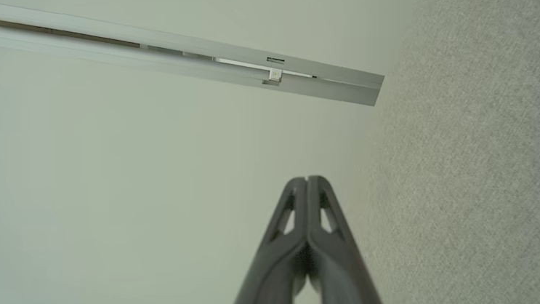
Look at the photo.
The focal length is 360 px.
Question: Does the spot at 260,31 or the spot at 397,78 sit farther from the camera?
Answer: the spot at 260,31

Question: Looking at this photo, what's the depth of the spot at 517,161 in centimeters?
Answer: 18.3 centimetres

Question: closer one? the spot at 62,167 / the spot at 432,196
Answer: the spot at 432,196

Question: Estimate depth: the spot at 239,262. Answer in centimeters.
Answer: 106.5 centimetres

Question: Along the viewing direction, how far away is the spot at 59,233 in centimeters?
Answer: 102.7 centimetres

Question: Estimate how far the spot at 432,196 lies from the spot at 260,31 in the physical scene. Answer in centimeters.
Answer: 53.4 centimetres

